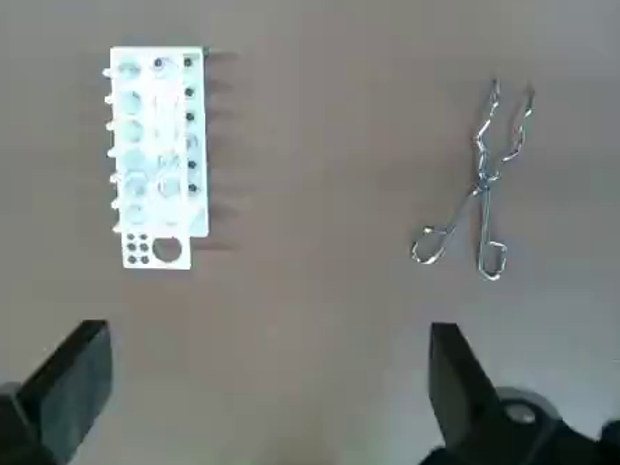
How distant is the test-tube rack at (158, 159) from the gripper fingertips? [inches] 15.8 inches
